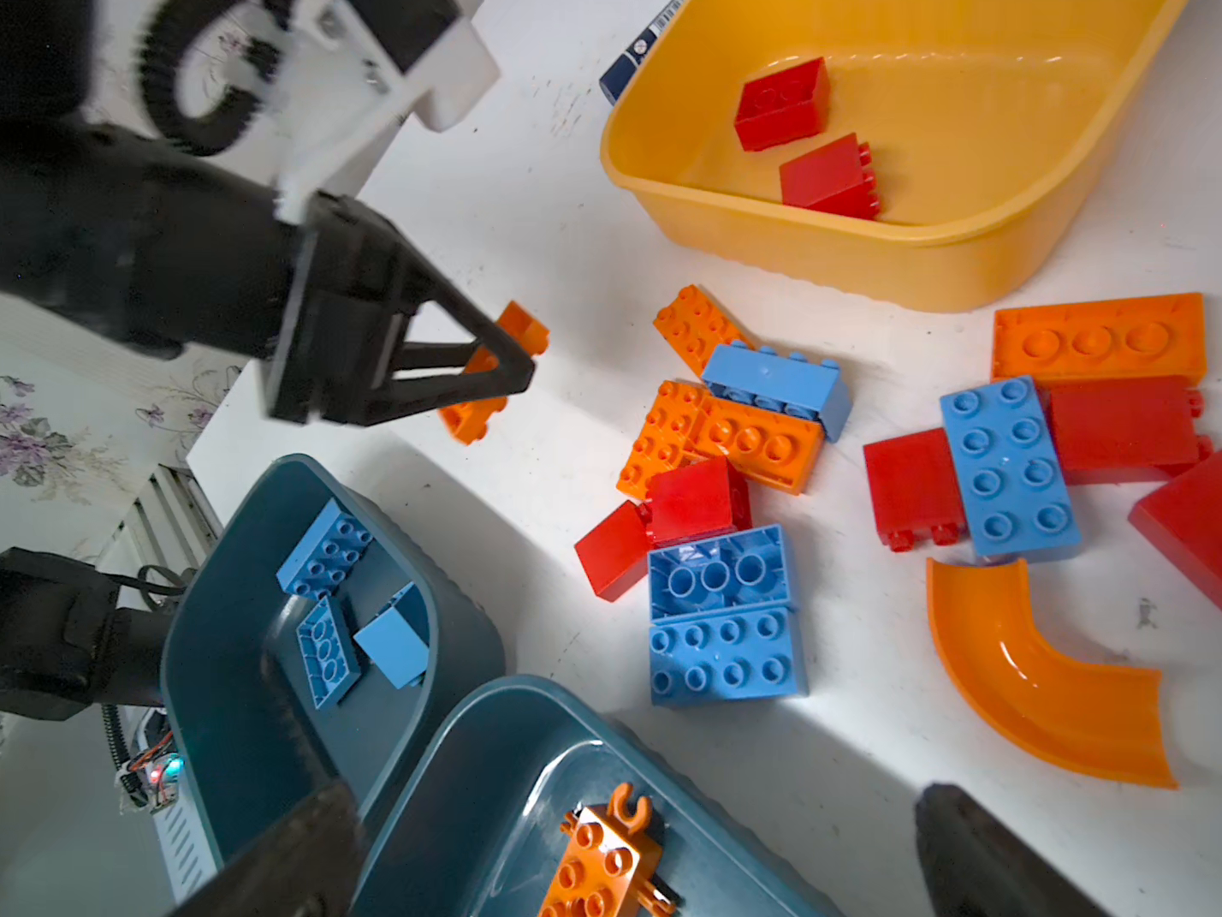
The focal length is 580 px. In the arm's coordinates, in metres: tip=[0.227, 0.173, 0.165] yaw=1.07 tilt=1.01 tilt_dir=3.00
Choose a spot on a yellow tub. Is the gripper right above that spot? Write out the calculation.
Yellow tub: pixel (983, 72)
Where the gripper would land: (829, 792)
Gap right in the image ≈ 0.126 m
Gap up in the image ≈ 0.309 m
Image right, in the arm's axes = (cos(yaw), sin(yaw)) = (cos(1.07), sin(1.07)) = (0.480, 0.877)
Image up, in the arm's axes = (-sin(yaw), cos(yaw)) = (-0.877, 0.480)
Move = gap right × image right + gap up × image up = 0.126 × (0.480, 0.877) + 0.309 × (-0.877, 0.480) = (-0.211, 0.259) m
Target = tip + move = (0.227, 0.173) + (-0.211, 0.259) = (0.016, 0.432) m
Distance to move = √((-0.211)² + 0.259²) = 0.334 m
Lined up (within 0.02 m)? 0.334 ≥ 0.02, so no
